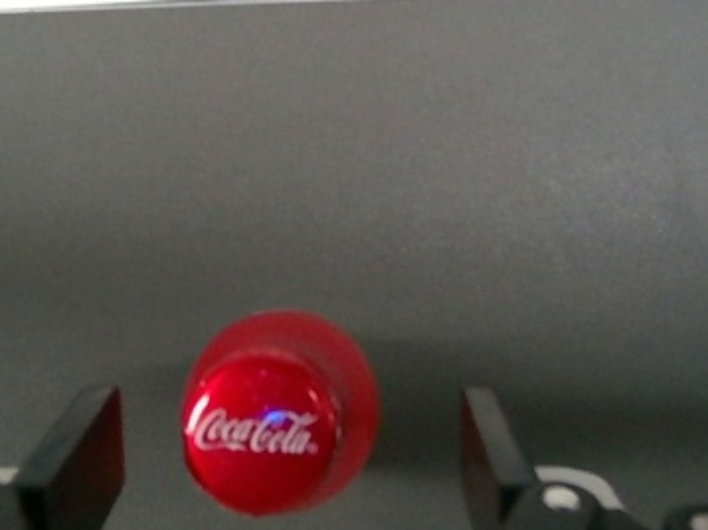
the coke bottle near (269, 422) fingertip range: 0.7 centimetres.
